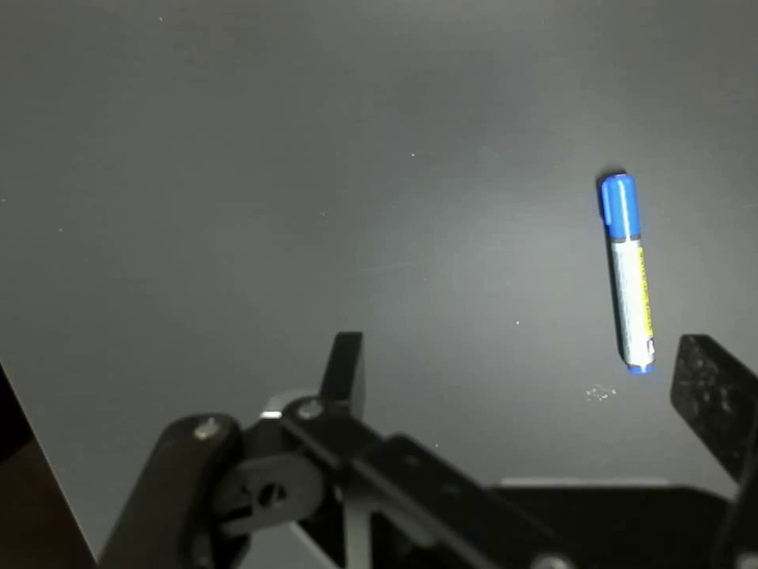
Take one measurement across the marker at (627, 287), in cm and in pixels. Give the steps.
True size ~ 13.2 cm
Endpoints: (614, 173), (638, 373)
Apparent size = sqrt((638 - 614)**2 + (373 - 173)**2) = 201 px
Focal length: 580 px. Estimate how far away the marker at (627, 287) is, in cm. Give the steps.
Depth = focal length * true size / apparent size = 580 * 13.2 / 201 = 38.1 cm
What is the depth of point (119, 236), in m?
0.397
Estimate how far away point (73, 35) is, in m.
0.361
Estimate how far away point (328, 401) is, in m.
0.119
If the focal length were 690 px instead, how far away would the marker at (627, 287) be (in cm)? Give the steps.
Depth = focal length * true size / apparent size = 690 * 13.2 / 201 = 45.3 cm
